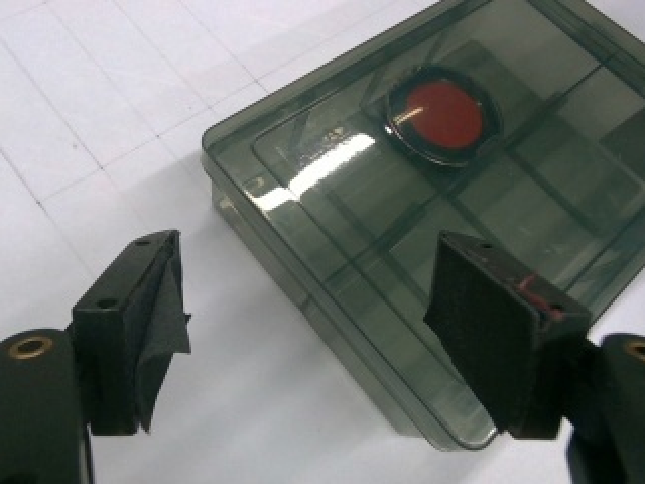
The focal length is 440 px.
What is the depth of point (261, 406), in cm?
16.6
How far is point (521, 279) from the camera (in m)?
0.079
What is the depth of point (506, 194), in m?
0.217
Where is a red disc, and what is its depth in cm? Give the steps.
Position in the image: (444, 111)
Opposite edges: (418, 88), (472, 142)
Apparent span = √((472 − 418)² + (142 − 88)²) = 76 px
True span ≈ 3.9 cm
Distance from the camera = focal length × true span ÷ apparent span = 440 × 3.9 ÷ 76 = 22.6 cm
